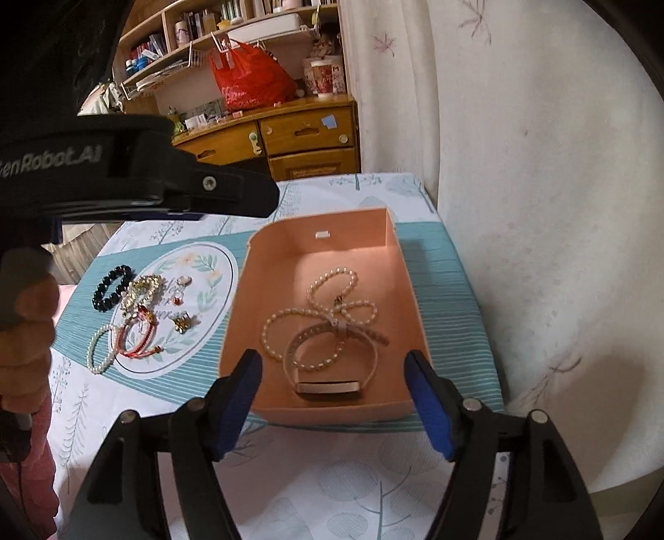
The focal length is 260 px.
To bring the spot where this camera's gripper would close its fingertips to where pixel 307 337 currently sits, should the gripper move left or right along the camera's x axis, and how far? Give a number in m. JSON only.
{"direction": "left", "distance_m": 0.021}

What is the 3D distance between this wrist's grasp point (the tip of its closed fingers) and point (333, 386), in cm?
3.2

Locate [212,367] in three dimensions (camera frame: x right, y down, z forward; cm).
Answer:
(-10.4, 7.0, 19.3)

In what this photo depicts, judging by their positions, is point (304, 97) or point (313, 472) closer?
point (313, 472)

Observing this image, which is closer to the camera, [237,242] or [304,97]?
[237,242]

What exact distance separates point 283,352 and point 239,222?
0.741 feet

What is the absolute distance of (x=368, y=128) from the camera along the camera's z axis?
51.1 centimetres

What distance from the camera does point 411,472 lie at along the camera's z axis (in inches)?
4.91

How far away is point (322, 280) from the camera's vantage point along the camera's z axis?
0.784ft

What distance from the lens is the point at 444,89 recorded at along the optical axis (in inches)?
6.80

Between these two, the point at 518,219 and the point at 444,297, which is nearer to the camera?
the point at 518,219

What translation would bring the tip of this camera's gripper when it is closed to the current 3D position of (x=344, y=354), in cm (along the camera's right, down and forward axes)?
(0.7, 1.5, 5.5)

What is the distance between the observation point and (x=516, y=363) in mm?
195

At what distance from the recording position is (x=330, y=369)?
17.8 centimetres

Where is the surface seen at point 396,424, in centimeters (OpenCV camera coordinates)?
(4.2, 9.3, 14.9)

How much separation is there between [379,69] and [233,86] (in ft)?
2.311

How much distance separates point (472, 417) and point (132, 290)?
38.6 centimetres

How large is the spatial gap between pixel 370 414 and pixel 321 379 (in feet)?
0.165

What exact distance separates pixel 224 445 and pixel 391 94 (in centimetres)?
60.6

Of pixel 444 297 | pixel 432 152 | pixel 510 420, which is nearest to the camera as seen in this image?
pixel 510 420

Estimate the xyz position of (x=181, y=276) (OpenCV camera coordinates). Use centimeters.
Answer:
(-18.8, -1.2, 27.6)

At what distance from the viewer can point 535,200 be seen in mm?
120

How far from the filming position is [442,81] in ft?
0.551

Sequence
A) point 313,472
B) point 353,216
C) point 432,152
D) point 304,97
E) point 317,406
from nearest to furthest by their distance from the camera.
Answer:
point 313,472 → point 317,406 → point 353,216 → point 432,152 → point 304,97

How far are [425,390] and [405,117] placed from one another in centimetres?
53.1

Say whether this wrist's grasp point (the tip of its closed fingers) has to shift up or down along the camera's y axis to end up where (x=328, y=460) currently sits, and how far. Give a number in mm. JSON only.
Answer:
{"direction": "down", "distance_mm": 78}

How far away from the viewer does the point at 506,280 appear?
0.175m
